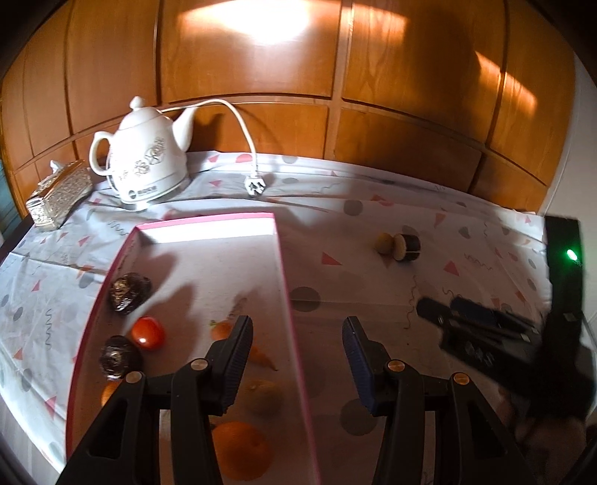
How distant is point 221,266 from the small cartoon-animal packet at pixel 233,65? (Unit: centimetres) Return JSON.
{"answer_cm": null}

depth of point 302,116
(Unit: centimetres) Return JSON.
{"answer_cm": 39.1}

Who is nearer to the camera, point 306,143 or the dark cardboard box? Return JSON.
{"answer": null}

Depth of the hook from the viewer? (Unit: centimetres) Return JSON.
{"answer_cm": null}

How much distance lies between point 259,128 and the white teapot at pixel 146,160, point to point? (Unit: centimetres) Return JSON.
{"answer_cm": 23.5}

